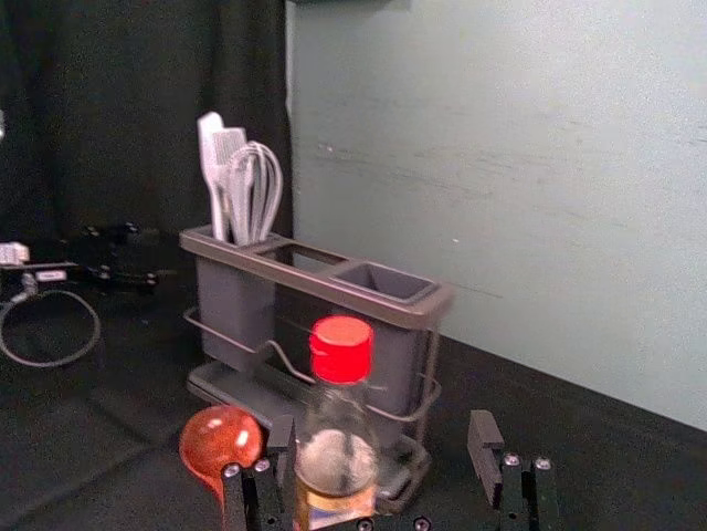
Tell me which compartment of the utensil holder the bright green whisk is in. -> The whisk isn't green; it is light grey or white, and it stands in the left compartment.
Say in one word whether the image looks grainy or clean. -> Grainy
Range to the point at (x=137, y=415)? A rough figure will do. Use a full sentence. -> The point at (x=137, y=415) appears at a camera distance of 390 millimetres.
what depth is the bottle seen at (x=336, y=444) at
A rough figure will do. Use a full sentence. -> Looking through the camera, the bottle seen at (x=336, y=444) is about 200 millimetres away.
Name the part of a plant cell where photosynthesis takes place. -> The chloroplast
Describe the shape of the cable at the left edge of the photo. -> A rounded loop
